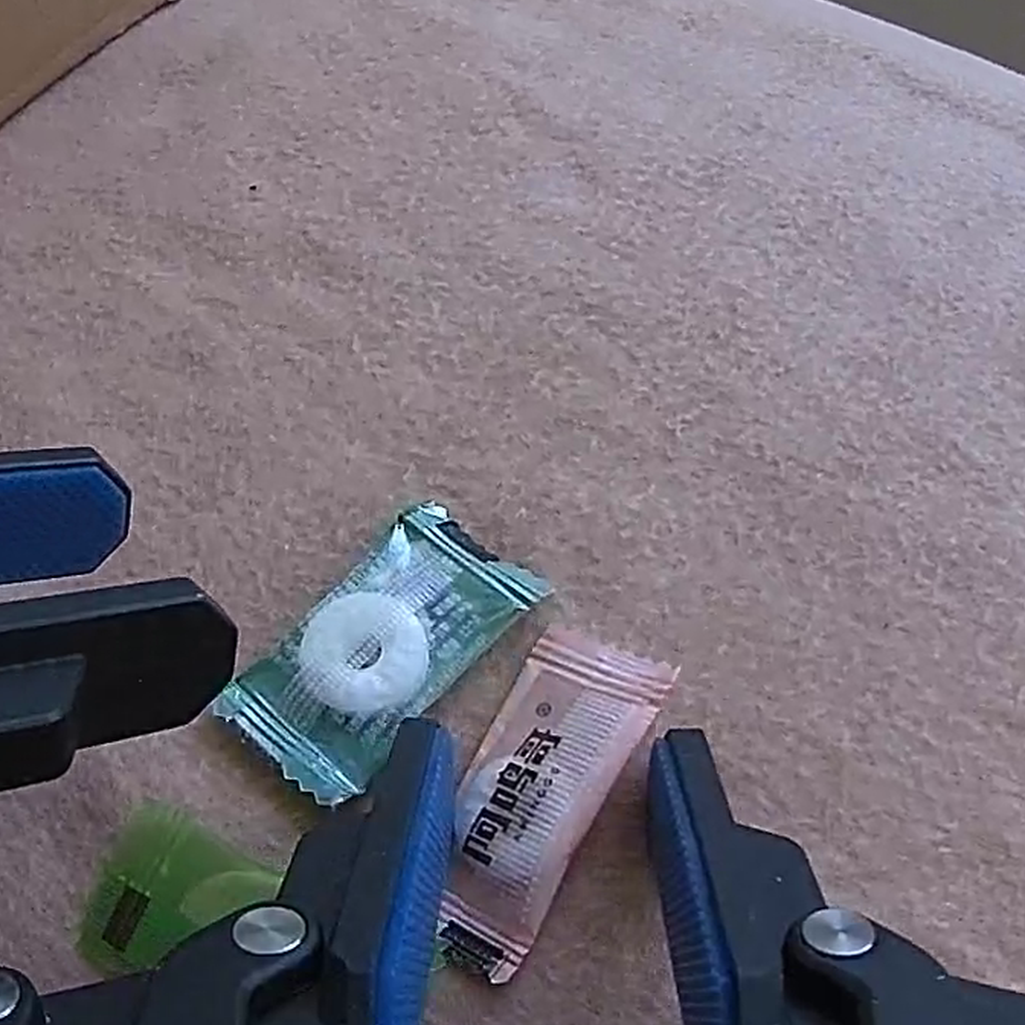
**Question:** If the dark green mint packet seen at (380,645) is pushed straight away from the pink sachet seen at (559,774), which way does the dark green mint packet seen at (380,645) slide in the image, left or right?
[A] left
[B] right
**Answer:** A

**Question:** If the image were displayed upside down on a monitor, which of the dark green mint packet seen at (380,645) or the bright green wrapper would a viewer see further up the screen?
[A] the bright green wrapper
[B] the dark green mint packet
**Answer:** A

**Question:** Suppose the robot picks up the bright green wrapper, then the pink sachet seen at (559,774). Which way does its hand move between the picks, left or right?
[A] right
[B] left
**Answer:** A

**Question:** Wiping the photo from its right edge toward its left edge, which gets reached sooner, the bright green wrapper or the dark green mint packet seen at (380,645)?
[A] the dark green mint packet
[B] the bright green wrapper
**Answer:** A

